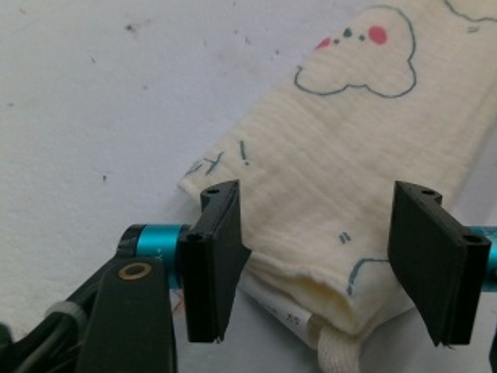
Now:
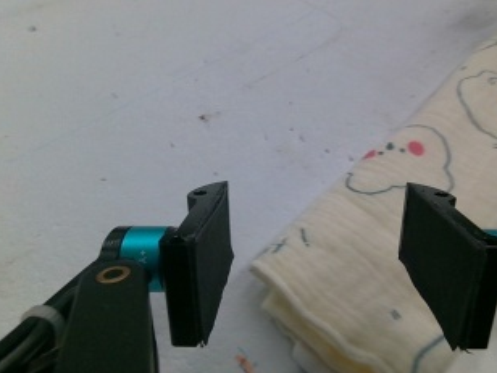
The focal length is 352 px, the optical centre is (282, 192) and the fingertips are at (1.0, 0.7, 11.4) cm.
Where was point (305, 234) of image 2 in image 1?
[245, 149]
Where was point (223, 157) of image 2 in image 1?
[154, 69]
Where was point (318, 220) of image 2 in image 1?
[261, 130]
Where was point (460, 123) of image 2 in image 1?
[431, 4]
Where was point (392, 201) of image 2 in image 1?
[346, 104]
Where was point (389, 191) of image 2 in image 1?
[344, 91]
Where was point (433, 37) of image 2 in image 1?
out of view
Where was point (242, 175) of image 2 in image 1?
[177, 86]
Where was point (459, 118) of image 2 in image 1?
[430, 0]
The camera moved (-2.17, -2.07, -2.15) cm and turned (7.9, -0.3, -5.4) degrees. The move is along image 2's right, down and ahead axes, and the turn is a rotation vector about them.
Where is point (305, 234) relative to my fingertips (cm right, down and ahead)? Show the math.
Match in image 1: (245, 149)
Lens distortion: small
With the camera's turn undone = (245, 149) rotated by (-7.9, 0.3, 5.4) degrees = (249, 195)
Disparity in x = 249 - 305 = -56 px
Pixels from centre = 249 - 282 = -33 px
Depth = (focal length × move right - pixels from centre × move ahead) / disparity = (352 × (-2.17) - (-33) × (-2.15)) / (-56) = (-763.84 - 70.95) / (-56) = -834.79 / (-56) = 14.9 cm
Right of the camera = (x - centre x) × depth / focal length = (305 - 282) × 14.9 / 352 = 1.0 cm
Down from the camera = (y - centre y) × depth / focal length = (234 - 192) × 14.9 / 352 = 1.8 cm
From the fingertips = (right, down, depth) - fingertips = (1.0, 1.8, 14.9) - (1.0, 0.7, 11.4) = (0.0, 1.1, 3.5) cm
Between the fingers? no
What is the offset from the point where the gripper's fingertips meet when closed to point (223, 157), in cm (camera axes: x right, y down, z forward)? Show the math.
Match in image 1: (154, 69)
Lens distortion: small
With the camera's turn undone = (154, 69) rotated by (-7.9, 0.3, 5.4) degrees = (170, 111)
Disparity in x = 170 - 223 = -53 px
Pixels from centre = 170 - 282 = -112 px
Depth = (focal length × move right - pixels from centre × move ahead) / disparity = (352 × (-2.17) - (-112) × (-2.15)) / (-53) = (-763.84 - 240.8) / (-53) = -1004.64 / (-53) = 19.0 cm
Right of the camera = (x - centre x) × depth / focal length = (223 - 282) × 19.0 / 352 = -3.2 cm
Down from the camera = (y - centre y) × depth / focal length = (157 - 192) × 19.0 / 352 = -1.9 cm
From the fingertips = (right, down, depth) - fingertips = (-3.2, -1.9, 19.0) - (1.0, 0.7, 11.4) = (-4.2, -2.6, 7.6) cm
Between the fingers? no
